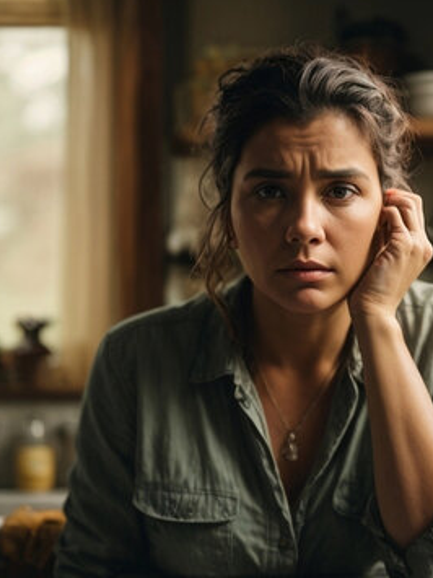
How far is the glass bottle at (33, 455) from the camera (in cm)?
276.0
